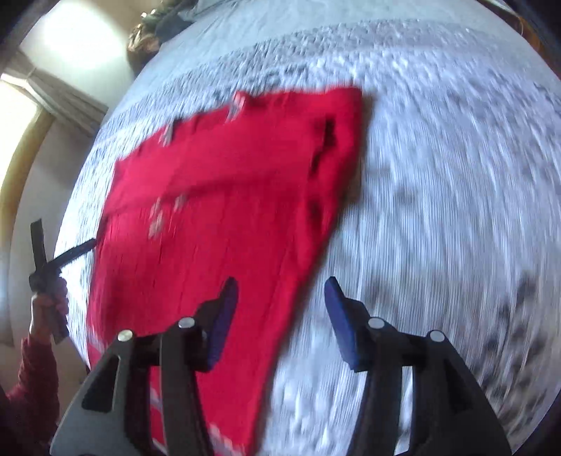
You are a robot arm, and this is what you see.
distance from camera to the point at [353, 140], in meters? 0.170 meters.
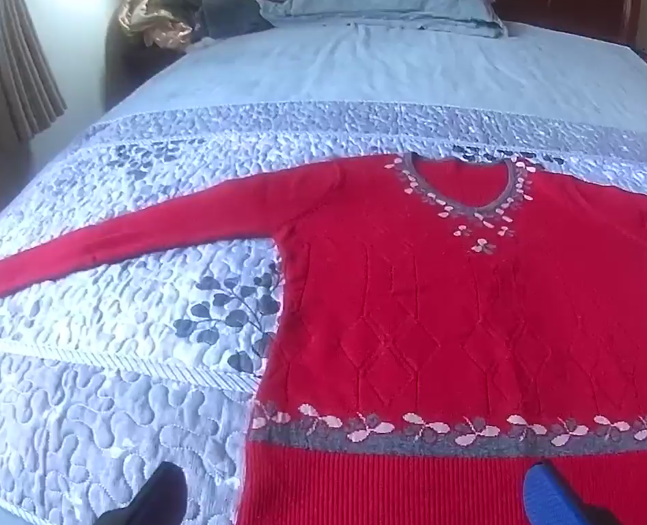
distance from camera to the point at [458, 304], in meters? 0.372 meters.
